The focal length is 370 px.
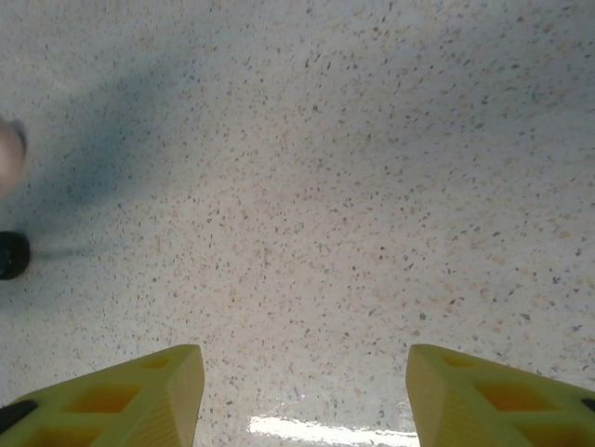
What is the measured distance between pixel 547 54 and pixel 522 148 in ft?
0.160

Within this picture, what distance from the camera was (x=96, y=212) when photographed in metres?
0.323

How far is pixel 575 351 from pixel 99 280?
34.0cm

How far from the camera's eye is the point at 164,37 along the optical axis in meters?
0.298

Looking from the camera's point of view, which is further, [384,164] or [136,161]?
[136,161]

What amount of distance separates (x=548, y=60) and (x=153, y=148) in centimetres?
27.2

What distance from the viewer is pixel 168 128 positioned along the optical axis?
0.291 meters

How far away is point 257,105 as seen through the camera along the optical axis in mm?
256

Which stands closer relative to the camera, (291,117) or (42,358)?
(291,117)

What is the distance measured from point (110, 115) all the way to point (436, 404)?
0.343 m

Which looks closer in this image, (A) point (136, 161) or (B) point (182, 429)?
(B) point (182, 429)

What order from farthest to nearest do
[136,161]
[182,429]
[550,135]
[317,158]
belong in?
[136,161], [317,158], [550,135], [182,429]

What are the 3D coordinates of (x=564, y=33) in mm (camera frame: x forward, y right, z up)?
(181, 133, 97)

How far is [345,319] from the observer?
0.729 ft

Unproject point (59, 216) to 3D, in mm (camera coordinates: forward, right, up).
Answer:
(345, -228, 10)

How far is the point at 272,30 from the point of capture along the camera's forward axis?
0.832ft

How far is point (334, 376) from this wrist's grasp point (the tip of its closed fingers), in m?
0.144

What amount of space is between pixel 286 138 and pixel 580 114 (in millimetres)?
162

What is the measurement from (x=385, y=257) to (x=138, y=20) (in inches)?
11.35

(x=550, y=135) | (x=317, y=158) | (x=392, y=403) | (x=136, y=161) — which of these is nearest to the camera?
(x=550, y=135)

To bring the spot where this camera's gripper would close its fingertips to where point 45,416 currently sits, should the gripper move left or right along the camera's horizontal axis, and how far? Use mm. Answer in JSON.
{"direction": "left", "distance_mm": 43}

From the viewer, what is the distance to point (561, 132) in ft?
0.590

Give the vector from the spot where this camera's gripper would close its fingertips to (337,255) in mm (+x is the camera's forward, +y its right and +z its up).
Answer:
(133, 23, 17)

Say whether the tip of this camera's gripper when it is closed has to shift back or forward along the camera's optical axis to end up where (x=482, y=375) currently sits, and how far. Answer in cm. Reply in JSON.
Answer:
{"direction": "back", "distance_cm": 2.1}

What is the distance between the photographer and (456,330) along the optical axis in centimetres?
19.6

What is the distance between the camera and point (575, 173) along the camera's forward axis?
17.7cm

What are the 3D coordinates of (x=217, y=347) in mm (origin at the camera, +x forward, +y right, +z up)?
(262, -59, -87)
